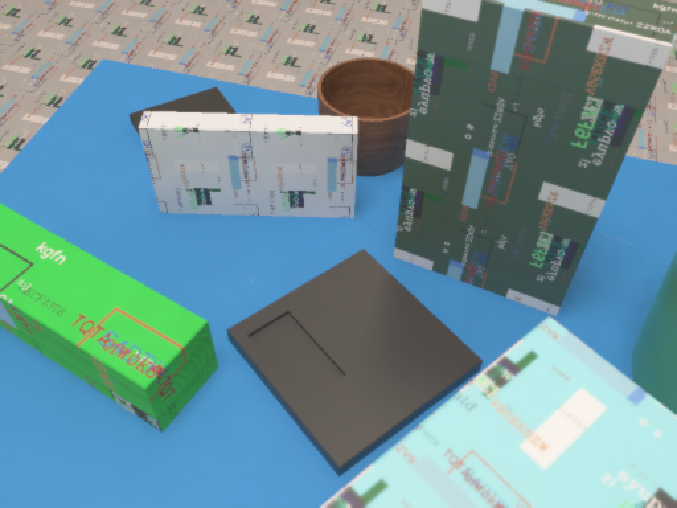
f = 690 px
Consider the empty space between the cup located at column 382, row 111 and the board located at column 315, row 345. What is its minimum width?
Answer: 74 millimeters
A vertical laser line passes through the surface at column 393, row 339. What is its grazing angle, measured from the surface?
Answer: 90°
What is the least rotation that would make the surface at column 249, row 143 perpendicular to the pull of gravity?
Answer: 90°
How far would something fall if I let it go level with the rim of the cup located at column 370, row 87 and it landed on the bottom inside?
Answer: 48 millimeters
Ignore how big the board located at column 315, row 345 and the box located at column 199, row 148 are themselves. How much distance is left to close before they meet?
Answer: 36 millimeters
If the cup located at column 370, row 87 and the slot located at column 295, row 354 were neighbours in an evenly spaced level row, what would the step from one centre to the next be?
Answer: 193 millimeters
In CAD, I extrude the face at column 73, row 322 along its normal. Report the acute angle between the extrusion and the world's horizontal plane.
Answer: 90°
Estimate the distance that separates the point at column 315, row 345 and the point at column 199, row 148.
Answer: 140 millimeters
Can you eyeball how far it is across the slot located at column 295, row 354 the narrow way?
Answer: 28 millimeters
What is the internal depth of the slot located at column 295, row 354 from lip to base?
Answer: 3 millimeters
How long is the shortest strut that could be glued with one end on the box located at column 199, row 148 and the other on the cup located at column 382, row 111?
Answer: 22 millimeters
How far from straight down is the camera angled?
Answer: 41°
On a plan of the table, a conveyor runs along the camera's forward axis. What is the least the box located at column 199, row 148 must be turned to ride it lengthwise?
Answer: 89°
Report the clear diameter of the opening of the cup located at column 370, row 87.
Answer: 68 millimeters
